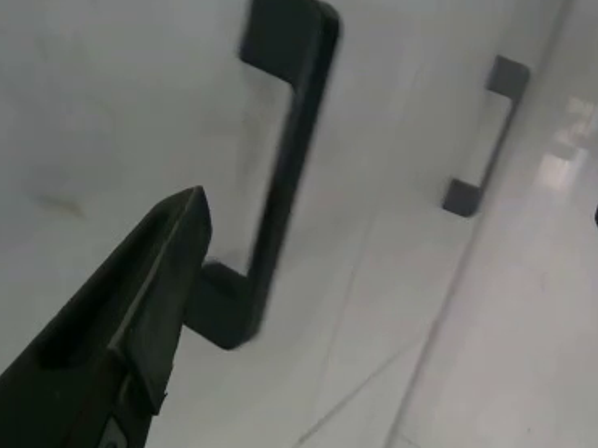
<question>distance the black drawer handle at (x=292, y=163) and the spot at pixel (x=463, y=361)
A rough figure will do.</question>
<answer>50 cm</answer>
<question>How far is the black drawer handle at (x=292, y=163) from me, looking through this camera? A rough figure will do.</question>
<answer>16 cm</answer>
<question>distance from camera to the spot at pixel (x=531, y=192)? A rough figure will do.</question>
<answer>51 cm</answer>
<question>Let me check the distance from the spot at pixel (x=531, y=192) to the spot at pixel (x=12, y=265). A rough figure will do.</question>
<answer>50 cm</answer>
